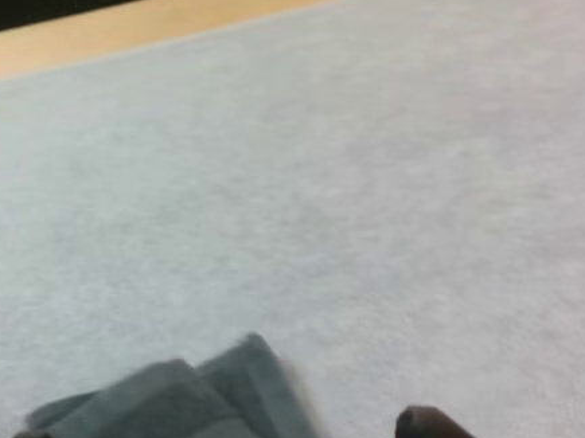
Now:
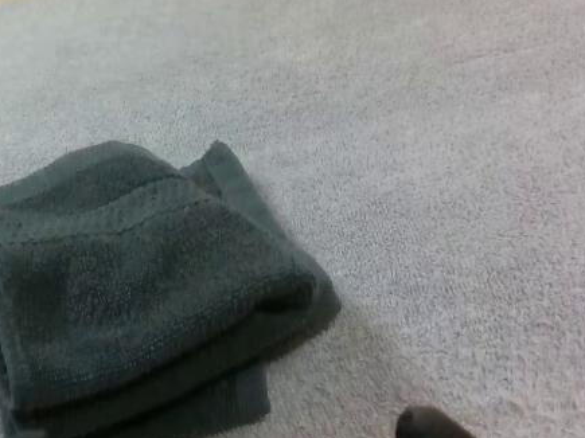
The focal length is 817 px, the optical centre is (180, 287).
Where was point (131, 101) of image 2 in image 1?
[153, 245]
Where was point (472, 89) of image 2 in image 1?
[510, 252]
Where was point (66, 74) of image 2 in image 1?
[80, 202]
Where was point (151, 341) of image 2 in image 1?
out of view
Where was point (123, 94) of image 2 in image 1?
[143, 235]
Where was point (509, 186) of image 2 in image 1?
[547, 390]
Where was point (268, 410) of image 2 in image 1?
out of view
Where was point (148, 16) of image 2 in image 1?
[160, 120]
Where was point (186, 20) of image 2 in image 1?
[202, 129]
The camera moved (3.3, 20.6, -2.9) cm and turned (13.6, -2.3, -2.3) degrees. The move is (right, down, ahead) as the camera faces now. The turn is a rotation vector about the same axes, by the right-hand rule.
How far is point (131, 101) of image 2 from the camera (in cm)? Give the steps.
Same point in image 1: (153, 245)
Lens distortion: small
With the camera's turn undone = (153, 245) rotated by (-13.6, 2.3, 2.3) degrees = (184, 440)
Shift in y = 440 - 101 = 339 px
Pixels from centre = 440 - 287 = 153 px
Depth = (focal length * move down - pixels from centre * move ahead) / shift = (817 * 20.6 - 153 * (-2.9)) / 339 = (16830.2 - (-443.7)) / 339 = 17273.9 / 339 = 51.0 cm
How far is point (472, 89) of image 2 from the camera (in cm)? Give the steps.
Same point in image 1: (510, 252)
Lens distortion: small
With the camera's turn undone = (510, 252) rotated by (-13.6, 2.3, 2.3) degrees = (553, 464)
Shift in y = 464 - 89 = 375 px
Pixels from centre = 464 - 287 = 177 px
Depth = (focal length * move down - pixels from centre * move ahead) / shift = (817 * 20.6 - 177 * (-2.9)) / 375 = (16830.2 - (-513.3)) / 375 = 17343.5 / 375 = 46.2 cm
